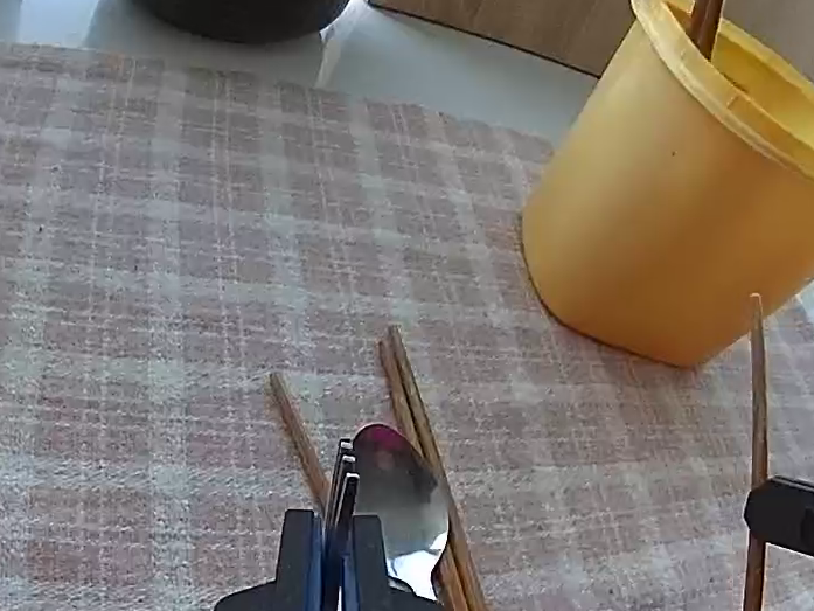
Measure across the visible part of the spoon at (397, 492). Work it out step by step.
Real size ≈ 5.2 cm
Endpoints: (365, 427), (435, 568)
Size in the image = √((435 − 365)² + (568 − 427)²) = 157 px
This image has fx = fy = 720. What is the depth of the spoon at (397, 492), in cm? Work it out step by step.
Depth = focal length × real size ÷ size in the image = 720 × 5.2 ÷ 157 = 23.8 cm
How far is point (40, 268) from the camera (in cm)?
24.4
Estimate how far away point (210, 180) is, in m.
0.30
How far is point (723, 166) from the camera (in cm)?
23.2
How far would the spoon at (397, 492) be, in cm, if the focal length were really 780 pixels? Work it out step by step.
Depth = focal length × real size ÷ size in the image = 780 × 5.2 ÷ 157 = 25.8 cm
